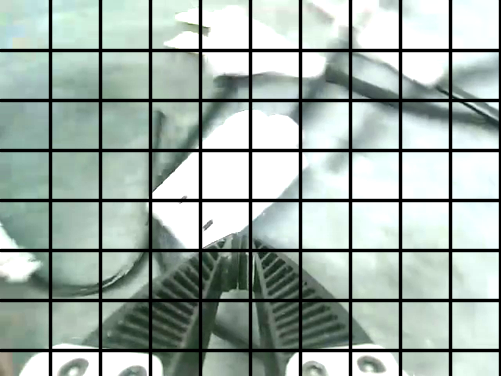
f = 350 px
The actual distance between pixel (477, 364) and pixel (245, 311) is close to 0.094 m.
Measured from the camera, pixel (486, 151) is 0.154 m away.
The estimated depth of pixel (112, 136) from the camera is 0.147 m.
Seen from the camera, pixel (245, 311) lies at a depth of 0.144 m.
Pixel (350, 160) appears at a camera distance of 0.152 m.
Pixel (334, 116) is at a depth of 0.154 m.
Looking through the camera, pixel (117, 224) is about 0.143 m away.
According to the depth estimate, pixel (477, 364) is 0.139 m from the camera.
